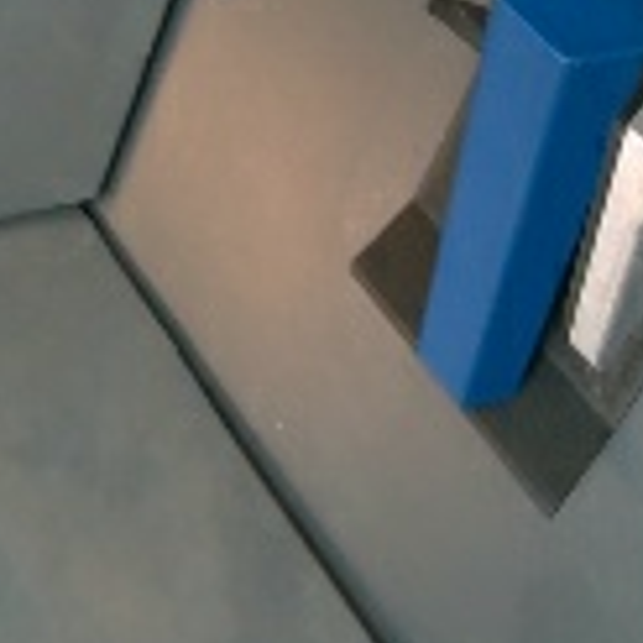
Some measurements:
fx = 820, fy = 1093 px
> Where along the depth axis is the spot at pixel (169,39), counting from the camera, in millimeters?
466 mm
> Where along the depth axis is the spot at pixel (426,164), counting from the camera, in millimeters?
383 mm
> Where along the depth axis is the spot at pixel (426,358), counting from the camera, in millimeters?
342 mm
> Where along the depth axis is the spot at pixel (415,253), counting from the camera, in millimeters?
370 mm
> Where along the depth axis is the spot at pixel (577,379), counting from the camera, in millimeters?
345 mm
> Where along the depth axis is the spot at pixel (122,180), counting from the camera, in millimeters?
500 mm
